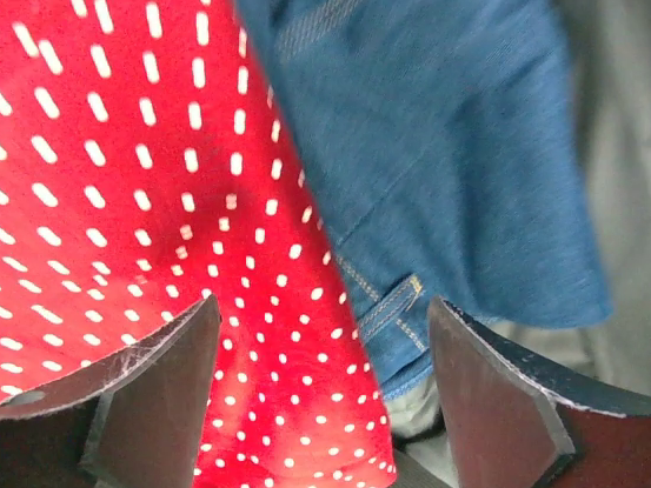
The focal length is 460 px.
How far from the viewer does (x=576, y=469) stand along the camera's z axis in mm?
60

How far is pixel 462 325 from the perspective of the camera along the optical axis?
4.56 inches

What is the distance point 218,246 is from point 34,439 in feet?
0.422

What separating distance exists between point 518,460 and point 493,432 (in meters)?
0.012

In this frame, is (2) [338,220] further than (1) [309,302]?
Yes

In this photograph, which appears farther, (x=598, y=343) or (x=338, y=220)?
(x=598, y=343)

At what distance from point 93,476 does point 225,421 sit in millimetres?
151

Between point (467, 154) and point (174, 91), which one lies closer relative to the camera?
point (174, 91)

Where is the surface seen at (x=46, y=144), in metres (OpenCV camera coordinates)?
(-0.095, -0.034, 0.156)

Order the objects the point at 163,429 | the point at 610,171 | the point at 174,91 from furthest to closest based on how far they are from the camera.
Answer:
1. the point at 610,171
2. the point at 174,91
3. the point at 163,429

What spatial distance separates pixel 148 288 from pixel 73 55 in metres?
0.087

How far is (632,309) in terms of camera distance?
0.803 feet

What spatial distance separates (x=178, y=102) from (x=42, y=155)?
0.049 meters

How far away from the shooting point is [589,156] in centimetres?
22.3

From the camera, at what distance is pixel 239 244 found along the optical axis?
182mm

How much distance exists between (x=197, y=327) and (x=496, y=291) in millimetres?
193

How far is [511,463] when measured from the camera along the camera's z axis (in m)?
0.082

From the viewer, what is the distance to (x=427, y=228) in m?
0.257

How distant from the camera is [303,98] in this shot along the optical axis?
211 millimetres

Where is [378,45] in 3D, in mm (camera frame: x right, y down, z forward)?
(24, -90, 207)

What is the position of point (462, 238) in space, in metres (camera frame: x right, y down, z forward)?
(0.079, -0.003, 0.265)

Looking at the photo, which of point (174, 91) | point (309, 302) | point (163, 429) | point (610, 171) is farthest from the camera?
point (610, 171)

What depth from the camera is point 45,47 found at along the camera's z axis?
148 millimetres
